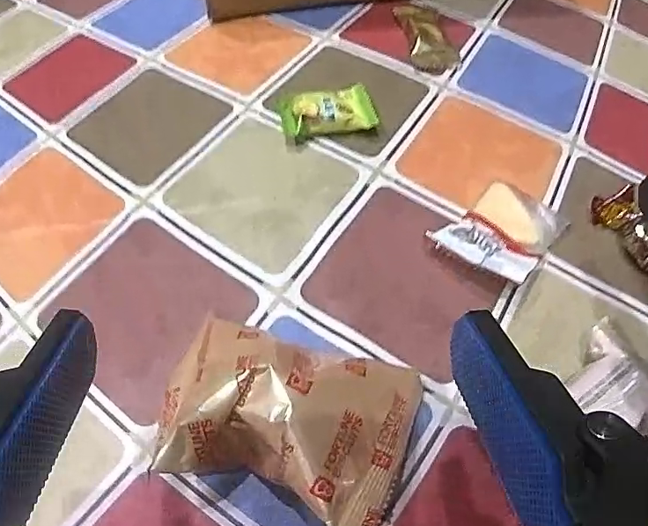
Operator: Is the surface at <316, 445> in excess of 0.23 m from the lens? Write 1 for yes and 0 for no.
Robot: 0
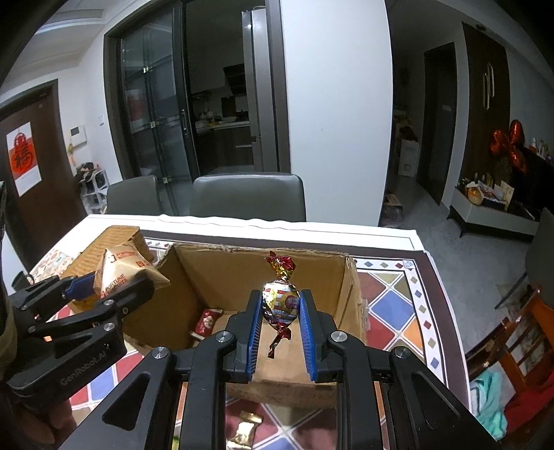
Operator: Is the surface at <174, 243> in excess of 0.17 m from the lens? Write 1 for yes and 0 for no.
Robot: 1
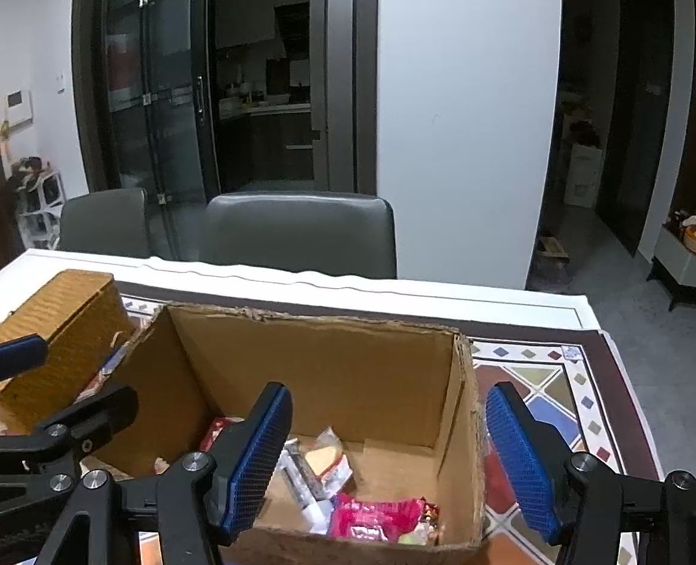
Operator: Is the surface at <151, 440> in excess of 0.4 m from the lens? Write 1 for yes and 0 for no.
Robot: 0
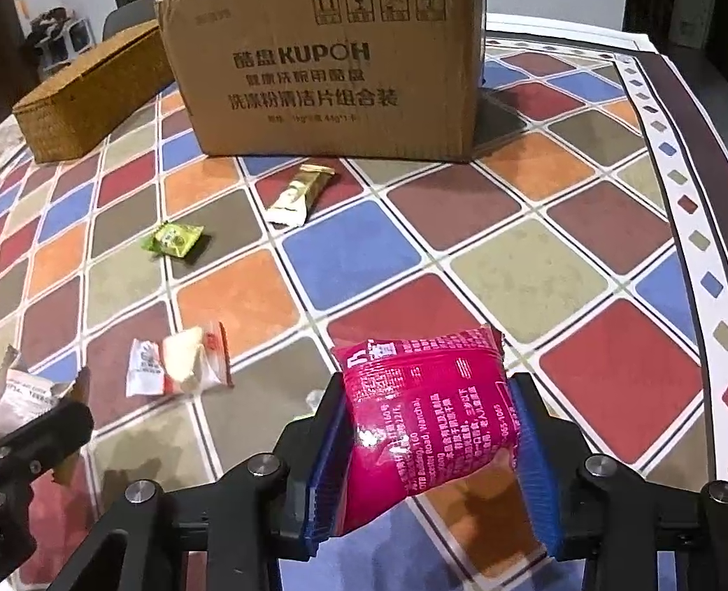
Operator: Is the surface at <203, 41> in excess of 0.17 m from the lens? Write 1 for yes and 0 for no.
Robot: 1
